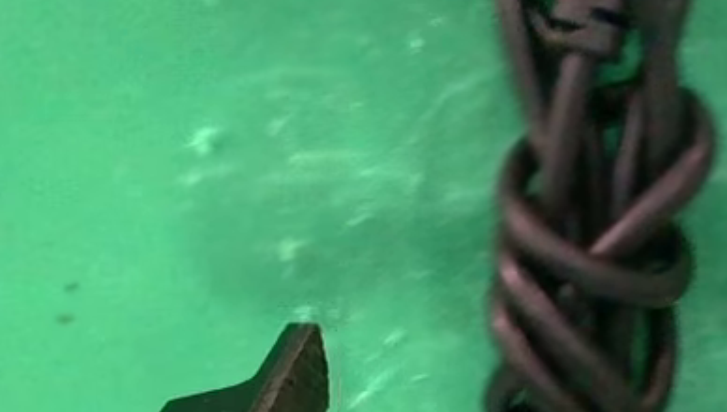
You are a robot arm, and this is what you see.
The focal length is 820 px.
Question: Estimate the distance between the camera and the point at (79, 109). A rough figure will do.
Answer: About 20 cm.

Question: Is the point at (356, 62) at less than 9 cm from the camera?
Answer: no

Question: what is distance between the point at (79, 109) and the point at (356, 62)
A rough figure will do.
Answer: Roughly 6 cm.

Question: Which is nearer in depth, the point at (392, 42) or the point at (579, 117)?
Answer: The point at (579, 117) sits closer.

Question: Which is closest to the camera between the point at (563, 362) and the point at (424, 0)?
Answer: It's the point at (563, 362).

